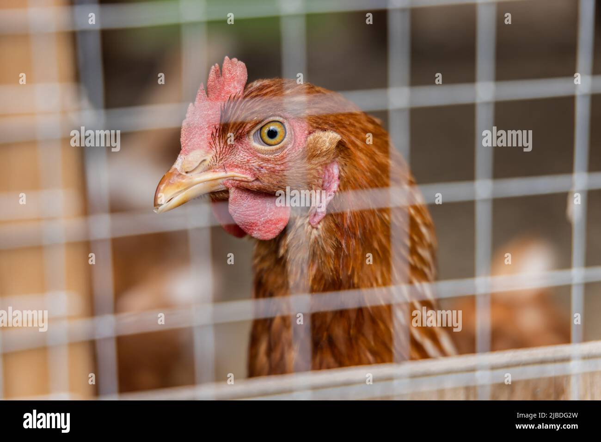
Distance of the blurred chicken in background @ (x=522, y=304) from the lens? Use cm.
54.2

